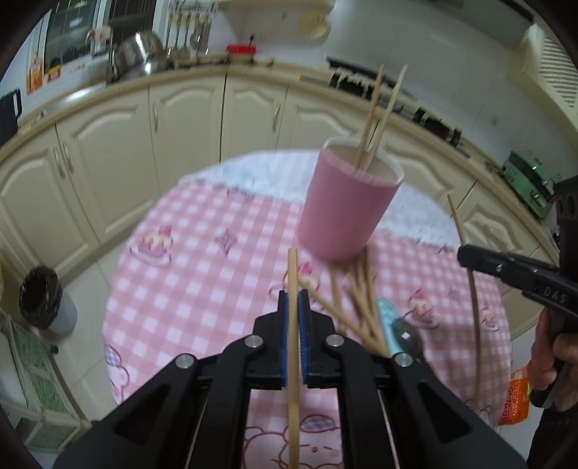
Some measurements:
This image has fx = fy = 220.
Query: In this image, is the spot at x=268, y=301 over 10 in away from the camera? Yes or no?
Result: no
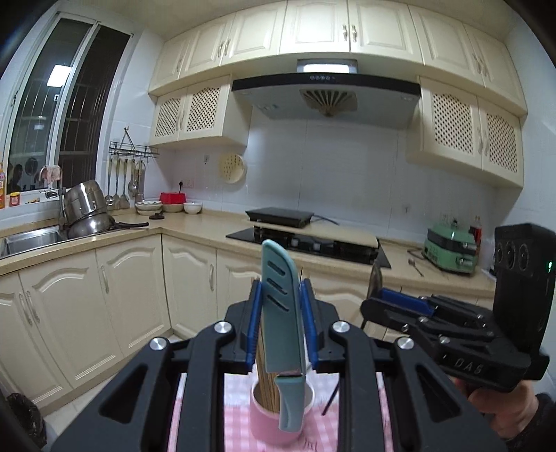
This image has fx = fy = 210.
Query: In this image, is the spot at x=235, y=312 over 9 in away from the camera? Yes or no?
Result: no
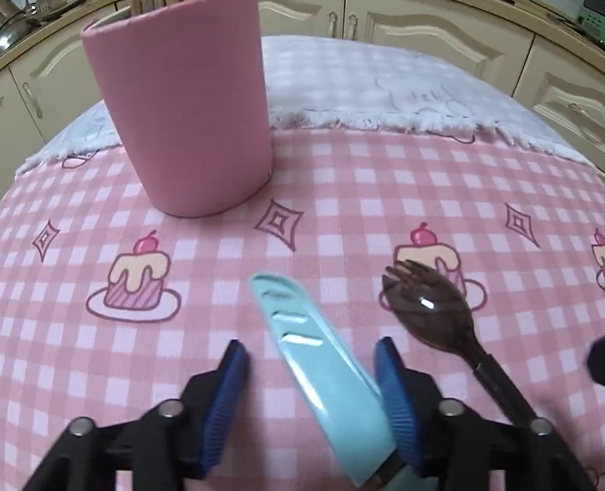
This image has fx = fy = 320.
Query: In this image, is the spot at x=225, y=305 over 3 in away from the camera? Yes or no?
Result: yes
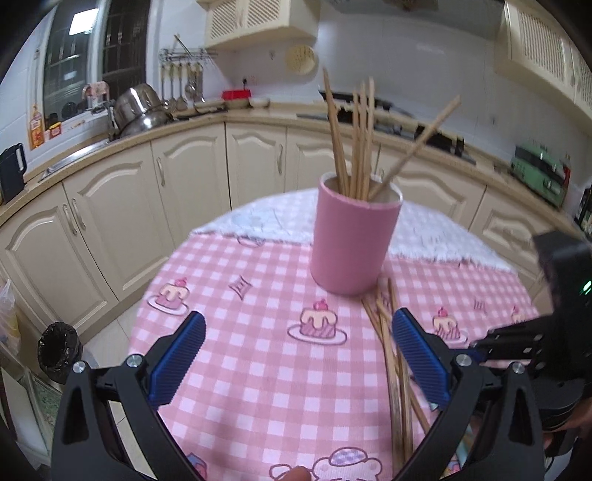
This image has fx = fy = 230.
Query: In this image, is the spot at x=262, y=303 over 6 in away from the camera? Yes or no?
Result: yes
